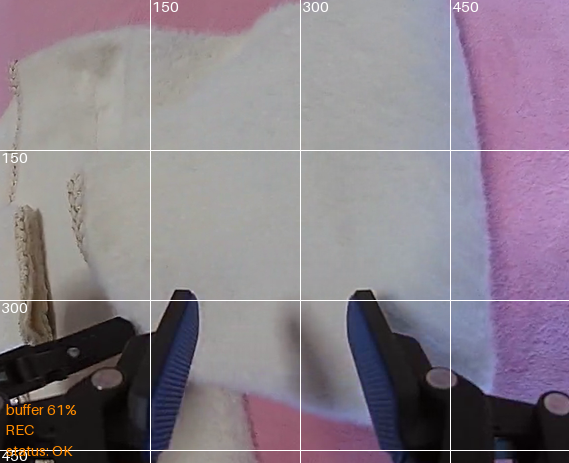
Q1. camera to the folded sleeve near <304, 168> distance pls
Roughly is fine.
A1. 19cm

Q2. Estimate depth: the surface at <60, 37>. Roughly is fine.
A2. 34cm

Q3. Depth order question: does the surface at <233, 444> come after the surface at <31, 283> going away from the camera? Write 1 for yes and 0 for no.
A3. 0

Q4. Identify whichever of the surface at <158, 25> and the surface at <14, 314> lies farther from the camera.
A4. the surface at <14, 314>

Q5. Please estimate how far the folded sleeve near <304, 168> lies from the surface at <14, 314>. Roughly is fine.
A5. 32cm

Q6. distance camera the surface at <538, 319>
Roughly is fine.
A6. 15cm

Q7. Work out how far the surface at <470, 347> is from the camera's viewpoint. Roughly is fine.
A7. 16cm

